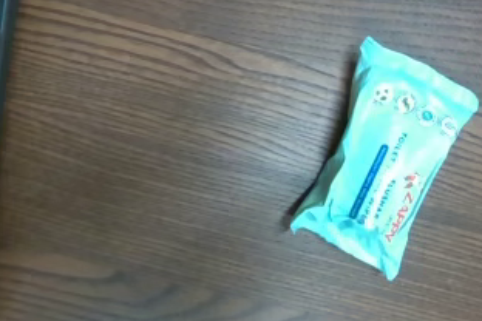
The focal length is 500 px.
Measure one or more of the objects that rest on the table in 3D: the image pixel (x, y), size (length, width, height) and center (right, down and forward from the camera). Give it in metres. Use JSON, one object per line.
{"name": "light blue plastic packet", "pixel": [405, 116], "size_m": [0.124, 0.077, 0.034], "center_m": [0.088, 0.000, 0.324]}

